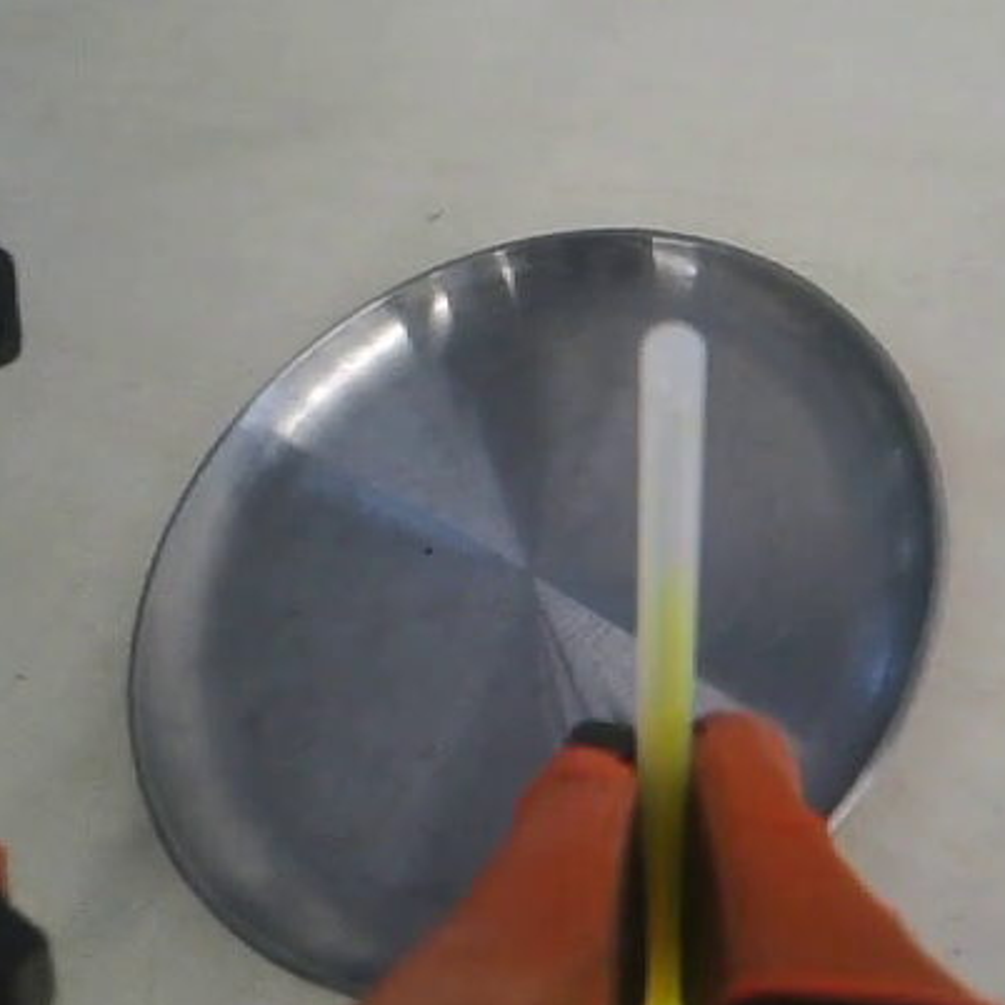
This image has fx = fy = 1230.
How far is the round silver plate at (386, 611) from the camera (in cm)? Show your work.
Physical size ≈ 25.6 cm
Edges: (133, 729), (923, 430)
Size in the image = √((923 − 133)² + (729 − 430)²) = 845 px
Distance = focal length × physical size / size in the image = 1230 × 25.6 / 845 = 37.3 cm
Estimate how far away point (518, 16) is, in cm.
53.8
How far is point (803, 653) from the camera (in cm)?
34.8
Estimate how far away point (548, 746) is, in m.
0.357
